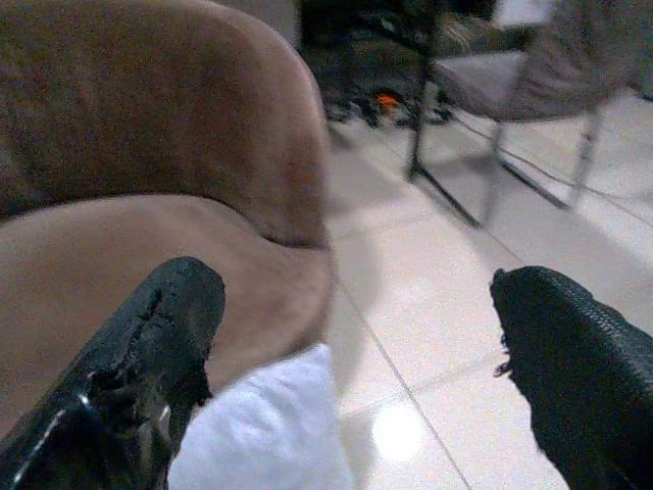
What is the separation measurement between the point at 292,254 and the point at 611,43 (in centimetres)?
93.1

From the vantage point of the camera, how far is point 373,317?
1067mm

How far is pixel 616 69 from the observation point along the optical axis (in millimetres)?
1089

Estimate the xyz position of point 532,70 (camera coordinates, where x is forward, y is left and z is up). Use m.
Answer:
(1.040, -0.526, 0.434)

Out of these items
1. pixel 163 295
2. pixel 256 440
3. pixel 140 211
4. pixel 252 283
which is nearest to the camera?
pixel 163 295

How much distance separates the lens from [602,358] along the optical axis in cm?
6.6

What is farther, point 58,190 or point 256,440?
point 58,190

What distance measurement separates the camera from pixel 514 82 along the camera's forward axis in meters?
1.08

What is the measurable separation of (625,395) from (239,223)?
753 millimetres

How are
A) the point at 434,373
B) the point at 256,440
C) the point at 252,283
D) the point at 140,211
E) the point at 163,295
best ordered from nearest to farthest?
the point at 163,295 < the point at 256,440 < the point at 252,283 < the point at 140,211 < the point at 434,373

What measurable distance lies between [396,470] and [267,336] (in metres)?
0.42

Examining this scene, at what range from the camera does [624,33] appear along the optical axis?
3.189 ft

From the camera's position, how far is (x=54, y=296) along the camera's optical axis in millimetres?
585

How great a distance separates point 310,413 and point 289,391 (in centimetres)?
3.9

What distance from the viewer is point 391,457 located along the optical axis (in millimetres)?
806

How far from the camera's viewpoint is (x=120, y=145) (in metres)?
0.80

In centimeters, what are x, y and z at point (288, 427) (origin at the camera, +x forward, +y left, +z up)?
(49.2, 4.1, -21.7)

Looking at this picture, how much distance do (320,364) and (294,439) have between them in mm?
91

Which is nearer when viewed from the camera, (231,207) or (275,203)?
(275,203)

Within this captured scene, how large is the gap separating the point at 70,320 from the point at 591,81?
4.191 feet

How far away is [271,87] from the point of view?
0.66 metres

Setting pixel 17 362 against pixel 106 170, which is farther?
pixel 106 170

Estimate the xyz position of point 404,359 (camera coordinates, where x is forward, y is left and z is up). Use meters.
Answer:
(0.972, -0.190, -0.272)
